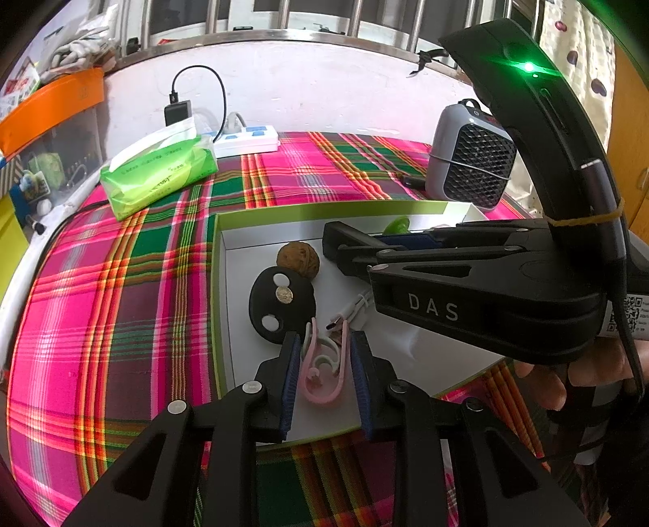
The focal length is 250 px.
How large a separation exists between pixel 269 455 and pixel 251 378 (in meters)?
0.042

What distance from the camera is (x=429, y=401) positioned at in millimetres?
67

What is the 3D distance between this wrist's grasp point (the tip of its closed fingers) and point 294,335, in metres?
0.025

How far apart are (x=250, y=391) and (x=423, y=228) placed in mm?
212

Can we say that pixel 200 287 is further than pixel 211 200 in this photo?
No

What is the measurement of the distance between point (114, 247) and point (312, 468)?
238 mm

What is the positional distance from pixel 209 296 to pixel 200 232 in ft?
0.232

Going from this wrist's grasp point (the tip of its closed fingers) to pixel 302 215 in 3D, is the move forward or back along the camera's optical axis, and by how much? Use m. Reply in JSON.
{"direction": "forward", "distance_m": 0.049}

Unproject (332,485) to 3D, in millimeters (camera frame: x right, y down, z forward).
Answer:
(4, 101, 89)

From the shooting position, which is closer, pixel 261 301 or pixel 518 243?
pixel 518 243

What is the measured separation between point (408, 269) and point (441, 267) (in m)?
0.015

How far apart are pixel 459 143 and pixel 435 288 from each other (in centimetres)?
23.9

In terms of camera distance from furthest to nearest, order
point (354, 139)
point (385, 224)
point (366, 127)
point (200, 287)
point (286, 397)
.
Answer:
point (366, 127) → point (354, 139) → point (385, 224) → point (200, 287) → point (286, 397)

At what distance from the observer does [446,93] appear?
423 millimetres

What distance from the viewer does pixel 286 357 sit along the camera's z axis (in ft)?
0.312

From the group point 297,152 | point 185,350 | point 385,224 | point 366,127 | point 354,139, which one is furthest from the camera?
point 366,127

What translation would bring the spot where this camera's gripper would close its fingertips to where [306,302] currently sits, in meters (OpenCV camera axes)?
(-0.010, -0.020, 0.009)

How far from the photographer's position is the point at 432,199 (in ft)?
0.948

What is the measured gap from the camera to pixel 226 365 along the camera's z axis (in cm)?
11.0

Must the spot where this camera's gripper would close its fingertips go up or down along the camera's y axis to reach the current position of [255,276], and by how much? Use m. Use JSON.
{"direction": "up", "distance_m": 0.034}

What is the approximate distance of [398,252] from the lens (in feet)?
0.361

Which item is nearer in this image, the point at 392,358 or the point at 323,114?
the point at 392,358

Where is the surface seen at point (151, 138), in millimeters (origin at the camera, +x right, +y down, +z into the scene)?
(-191, -152, 196)

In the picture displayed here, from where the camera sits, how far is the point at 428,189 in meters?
0.273

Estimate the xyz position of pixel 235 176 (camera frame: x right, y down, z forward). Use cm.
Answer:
(-10.6, -11.8, 26.8)

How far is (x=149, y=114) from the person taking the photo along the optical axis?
326mm

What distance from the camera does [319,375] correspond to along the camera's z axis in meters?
0.109
